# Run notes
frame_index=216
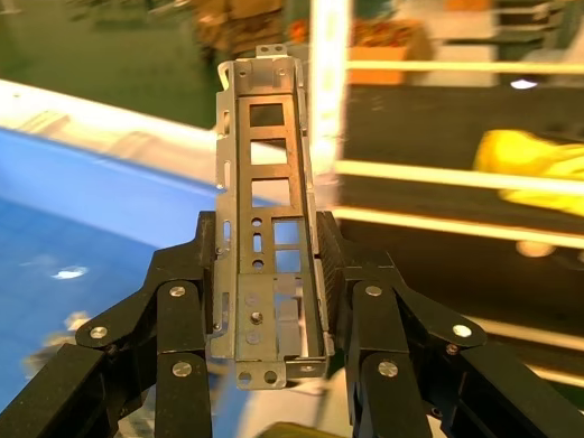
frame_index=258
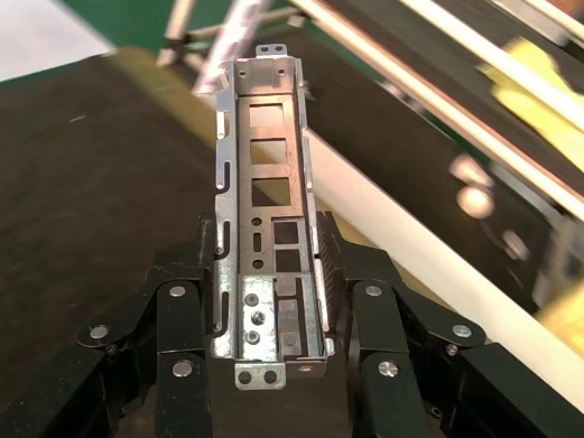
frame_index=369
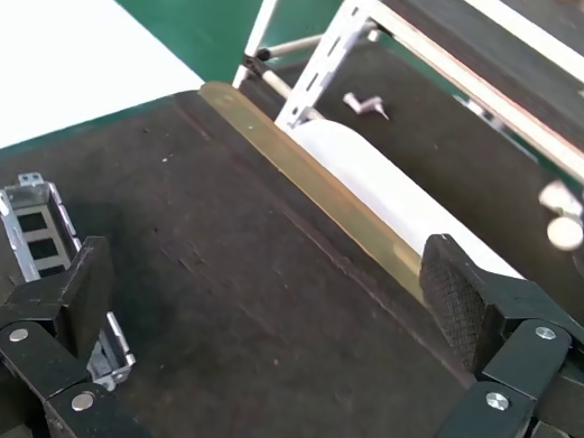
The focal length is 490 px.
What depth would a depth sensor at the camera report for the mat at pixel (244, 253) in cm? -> 33.9
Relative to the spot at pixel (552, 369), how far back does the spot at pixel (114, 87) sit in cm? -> 47.1
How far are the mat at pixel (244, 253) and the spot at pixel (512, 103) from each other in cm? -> 70.5
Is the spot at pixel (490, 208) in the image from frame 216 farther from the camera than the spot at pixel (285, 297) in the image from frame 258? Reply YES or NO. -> YES
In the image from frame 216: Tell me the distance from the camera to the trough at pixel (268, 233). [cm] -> 15.7
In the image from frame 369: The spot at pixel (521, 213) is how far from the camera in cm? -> 133.6
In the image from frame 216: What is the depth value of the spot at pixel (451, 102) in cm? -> 145.6
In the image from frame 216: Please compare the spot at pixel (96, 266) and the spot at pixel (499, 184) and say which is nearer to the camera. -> spot at pixel (96, 266)
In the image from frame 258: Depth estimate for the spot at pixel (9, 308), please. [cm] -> 25.1
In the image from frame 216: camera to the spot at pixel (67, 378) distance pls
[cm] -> 8.8
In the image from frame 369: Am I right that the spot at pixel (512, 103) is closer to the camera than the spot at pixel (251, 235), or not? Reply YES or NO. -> NO
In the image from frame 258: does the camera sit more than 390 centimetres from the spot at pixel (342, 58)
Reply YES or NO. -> NO
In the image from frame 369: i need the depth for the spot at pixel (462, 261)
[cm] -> 14.6
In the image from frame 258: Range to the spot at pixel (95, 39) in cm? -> 64.7
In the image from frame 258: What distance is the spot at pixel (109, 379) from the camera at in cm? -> 9.8
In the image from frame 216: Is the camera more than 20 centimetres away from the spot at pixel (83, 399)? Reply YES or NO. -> NO
